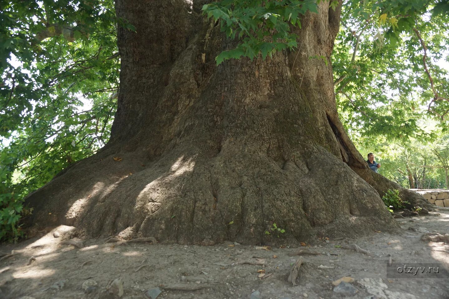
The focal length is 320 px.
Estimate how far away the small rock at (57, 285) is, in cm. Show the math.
Edges: (50, 288), (66, 281)
Physical size ≈ 16.6 cm
Size in the image = sqrt((66 - 50)^2 + (288 - 281)^2) = 17 px
Distance = focal length * physical size / size in the image = 320 * 16.6 / 17 = 312.5 cm
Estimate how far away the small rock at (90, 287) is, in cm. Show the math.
Edges: (81, 286), (97, 286)
Physical size ≈ 14.4 cm
Size in the image = 97 - 81 = 16 px
Distance = focal length * physical size / size in the image = 320 * 14.4 / 16 = 288.0 cm
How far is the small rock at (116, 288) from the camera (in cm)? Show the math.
Edges: (116, 278), (116, 298)
Physical size ≈ 17.3 cm
Size in the image = 298 - 278 = 20 px
Distance = focal length * physical size / size in the image = 320 * 17.3 / 20 = 276.8 cm
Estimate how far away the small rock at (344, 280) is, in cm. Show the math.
Edges: (331, 283), (353, 278)
Physical size ≈ 20.6 cm
Size in the image = sqrt((353 - 331)^2 + (283 - 278)^2) = 23 px
Distance = focal length * physical size / size in the image = 320 * 20.6 / 23 = 286.6 cm
